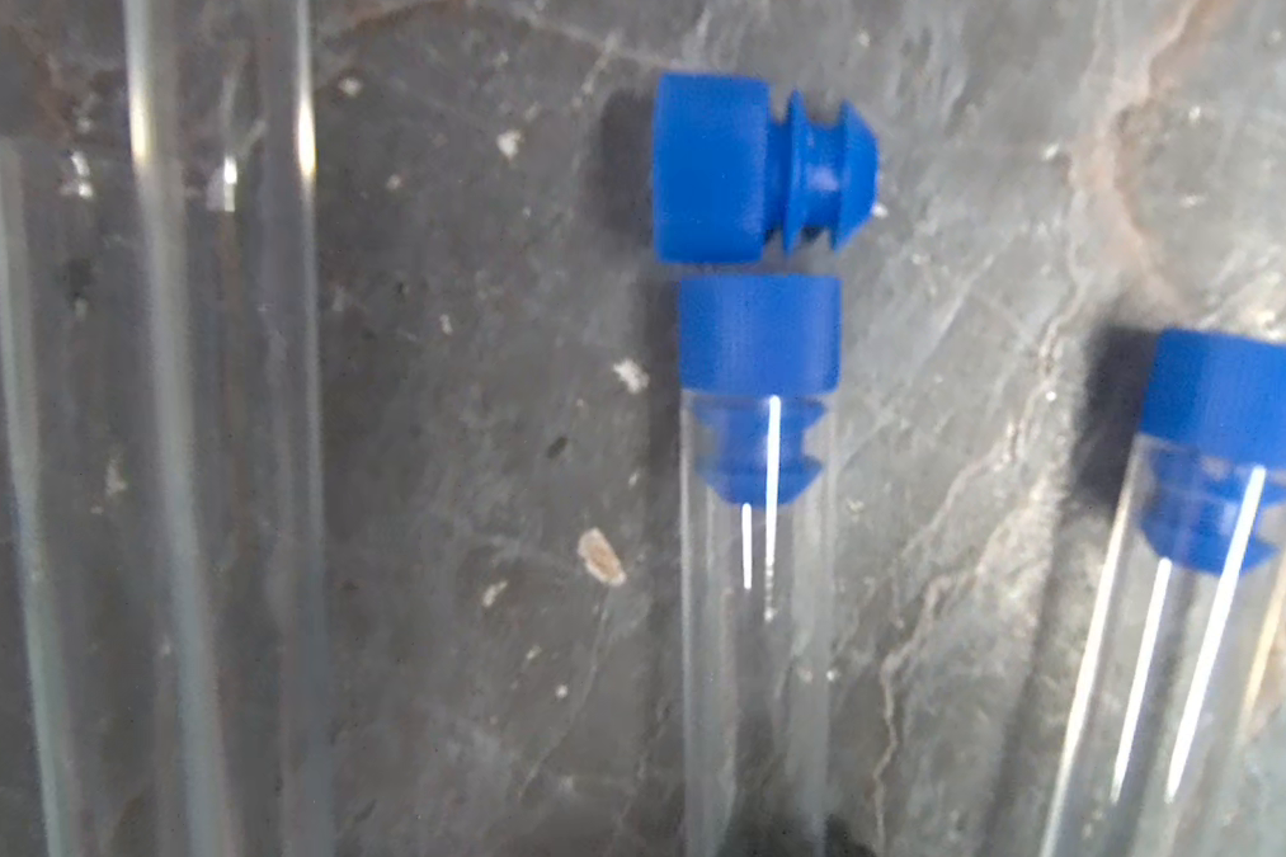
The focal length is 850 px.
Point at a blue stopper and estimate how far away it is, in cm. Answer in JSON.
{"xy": [753, 174], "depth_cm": 7.5}
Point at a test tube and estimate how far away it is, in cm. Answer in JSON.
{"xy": [1235, 413], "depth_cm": 7.6}
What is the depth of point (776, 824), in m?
0.094
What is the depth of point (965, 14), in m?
0.083
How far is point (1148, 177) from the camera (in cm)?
8.4
